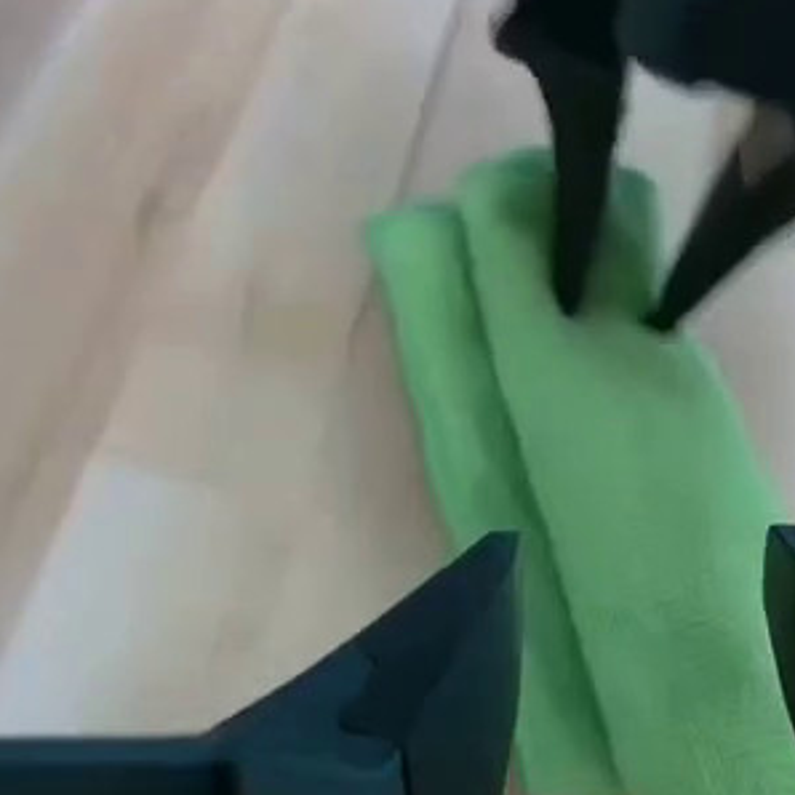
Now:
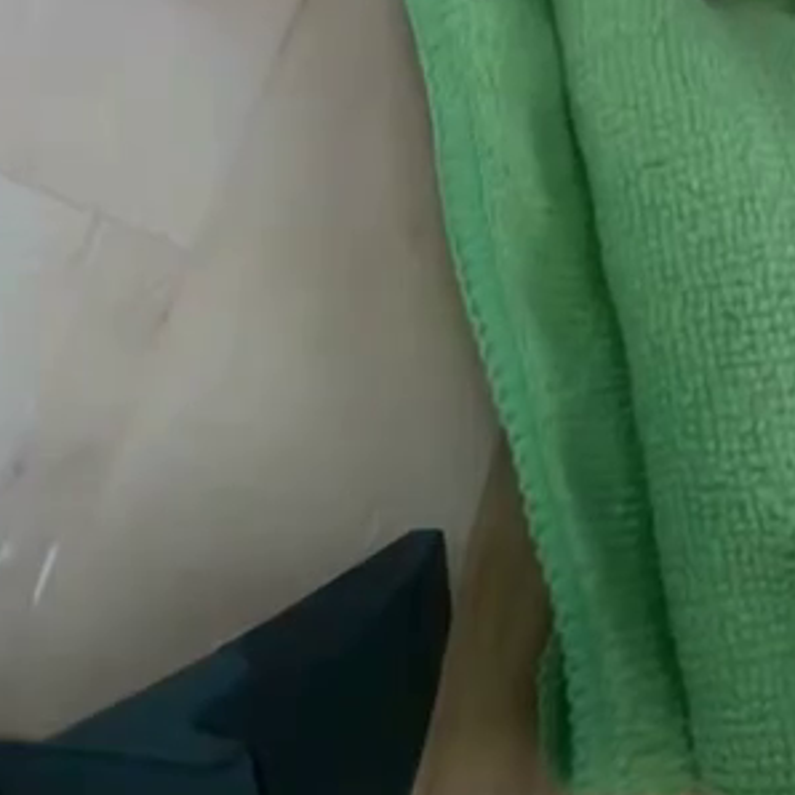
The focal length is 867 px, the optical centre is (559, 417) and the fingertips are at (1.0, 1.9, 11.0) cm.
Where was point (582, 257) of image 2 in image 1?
[512, 480]
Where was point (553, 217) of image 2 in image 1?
[489, 460]
